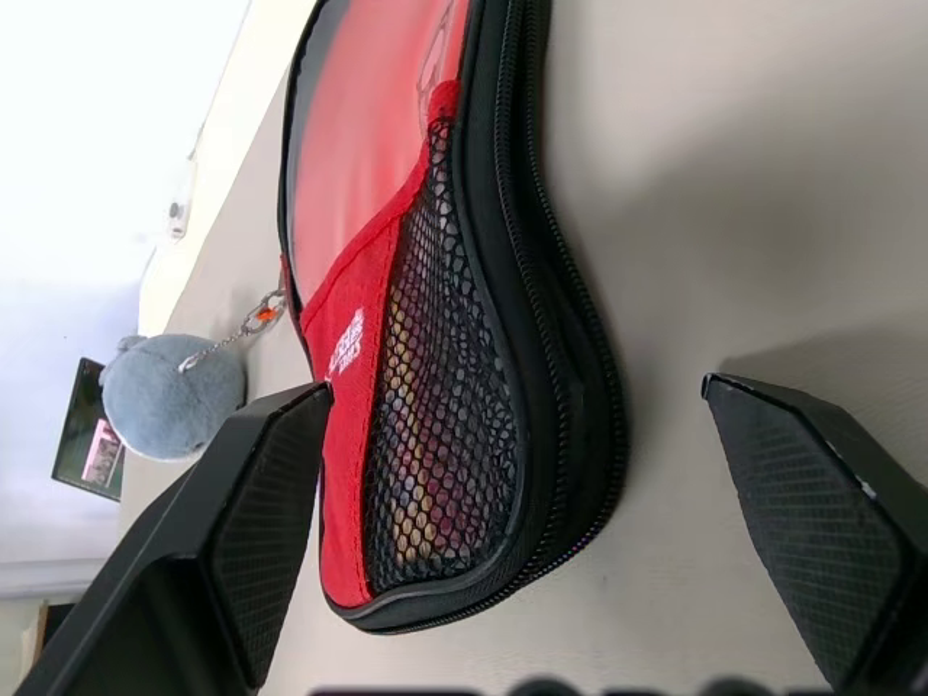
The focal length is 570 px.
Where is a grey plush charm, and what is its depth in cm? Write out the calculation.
Position in the image: (166, 409)
Edges: (172, 335), (172, 458)
Size in the image = 458 - 335 = 123 px
Real size ≈ 7.6 cm
Distance from the camera = focal length * real size / size in the image = 570 * 7.6 / 123 = 35.2 cm
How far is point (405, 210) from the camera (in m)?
0.149
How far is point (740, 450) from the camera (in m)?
0.088
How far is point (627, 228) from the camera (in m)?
0.121
